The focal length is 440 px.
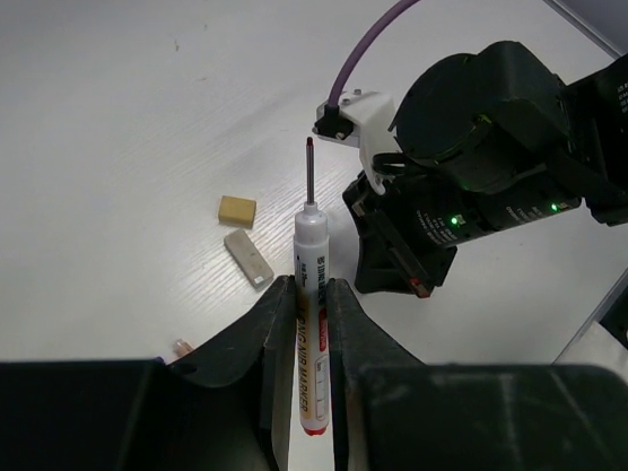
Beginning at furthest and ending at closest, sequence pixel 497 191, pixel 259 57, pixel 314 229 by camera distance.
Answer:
pixel 259 57 → pixel 497 191 → pixel 314 229

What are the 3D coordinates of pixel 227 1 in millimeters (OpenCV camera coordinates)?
(-103, -280, 532)

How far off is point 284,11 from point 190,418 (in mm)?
570

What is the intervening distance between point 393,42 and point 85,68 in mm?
351

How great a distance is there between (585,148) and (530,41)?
1.463 feet

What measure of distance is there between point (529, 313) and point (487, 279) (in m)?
0.05

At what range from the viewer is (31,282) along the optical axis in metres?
0.38

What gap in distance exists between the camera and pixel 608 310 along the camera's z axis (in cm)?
43.4

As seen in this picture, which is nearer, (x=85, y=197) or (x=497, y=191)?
(x=497, y=191)

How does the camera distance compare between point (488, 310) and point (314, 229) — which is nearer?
point (314, 229)

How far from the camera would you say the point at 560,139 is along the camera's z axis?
0.20 m

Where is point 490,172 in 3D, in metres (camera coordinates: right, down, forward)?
(0.090, -0.032, 0.222)

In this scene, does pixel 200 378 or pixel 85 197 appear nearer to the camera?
pixel 200 378

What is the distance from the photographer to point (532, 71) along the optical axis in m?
0.20

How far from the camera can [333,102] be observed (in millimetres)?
297

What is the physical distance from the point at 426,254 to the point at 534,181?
0.10m

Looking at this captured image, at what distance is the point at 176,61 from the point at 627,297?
0.54m

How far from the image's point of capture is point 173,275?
398mm

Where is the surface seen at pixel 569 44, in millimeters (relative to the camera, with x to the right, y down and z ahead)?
(346, -258, 580)

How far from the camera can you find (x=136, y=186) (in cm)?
42.6

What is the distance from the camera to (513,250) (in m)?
0.45

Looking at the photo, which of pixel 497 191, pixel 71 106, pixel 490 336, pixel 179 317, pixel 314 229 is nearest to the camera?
pixel 314 229

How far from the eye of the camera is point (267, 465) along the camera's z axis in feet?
0.27
